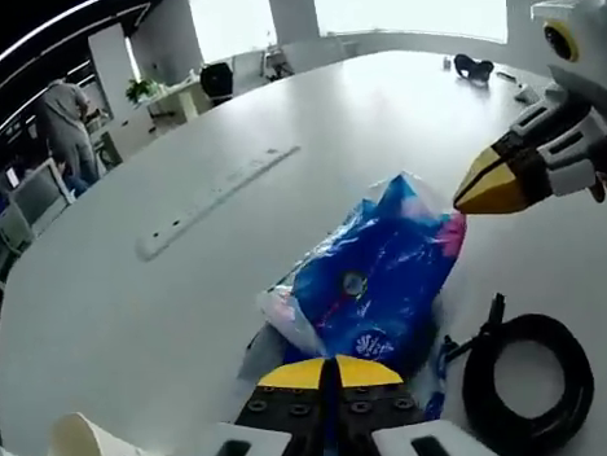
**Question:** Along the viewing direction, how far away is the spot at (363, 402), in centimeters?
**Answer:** ~7.2 cm

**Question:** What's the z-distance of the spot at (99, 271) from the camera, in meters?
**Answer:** ~0.313 m

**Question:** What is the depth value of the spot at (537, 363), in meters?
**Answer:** ~0.123 m

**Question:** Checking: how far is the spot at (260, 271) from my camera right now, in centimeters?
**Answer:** ~25.2 cm

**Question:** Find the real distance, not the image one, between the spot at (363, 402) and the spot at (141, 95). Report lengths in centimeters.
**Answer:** ~357.0 cm

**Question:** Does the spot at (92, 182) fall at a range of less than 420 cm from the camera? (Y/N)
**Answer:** Y

